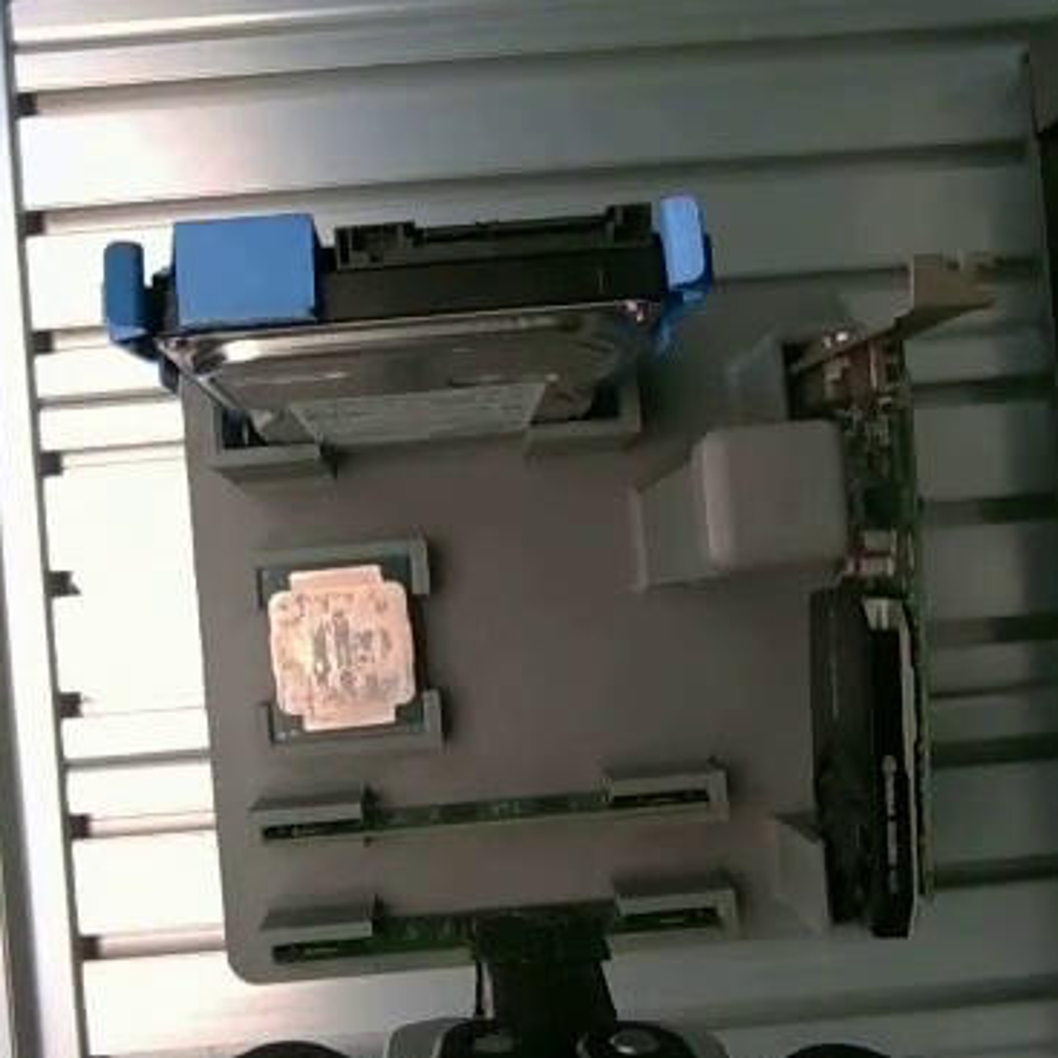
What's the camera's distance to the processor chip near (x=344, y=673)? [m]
0.350
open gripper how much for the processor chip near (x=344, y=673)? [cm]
4.3
